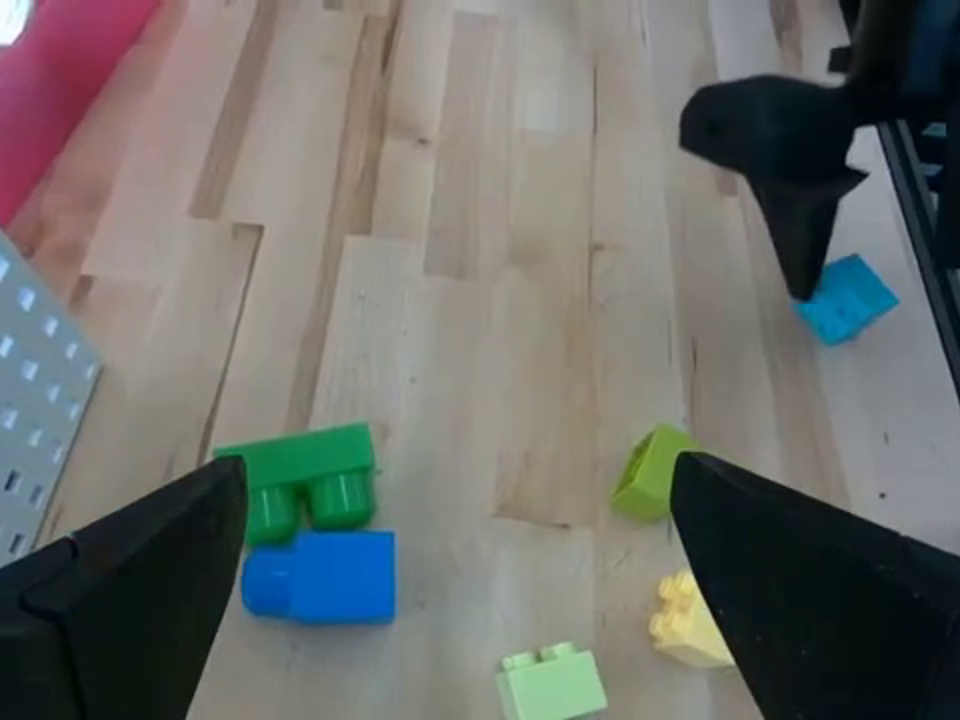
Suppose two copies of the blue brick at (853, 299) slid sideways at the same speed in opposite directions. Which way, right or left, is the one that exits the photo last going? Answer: left
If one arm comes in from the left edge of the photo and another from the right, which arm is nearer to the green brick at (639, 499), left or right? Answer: right
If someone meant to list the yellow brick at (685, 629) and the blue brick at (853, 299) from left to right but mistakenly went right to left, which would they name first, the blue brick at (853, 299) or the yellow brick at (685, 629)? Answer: the blue brick
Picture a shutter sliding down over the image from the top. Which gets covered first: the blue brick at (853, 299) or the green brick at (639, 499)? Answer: the blue brick
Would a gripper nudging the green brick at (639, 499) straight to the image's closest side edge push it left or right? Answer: right
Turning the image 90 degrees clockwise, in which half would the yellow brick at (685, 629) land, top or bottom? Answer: bottom
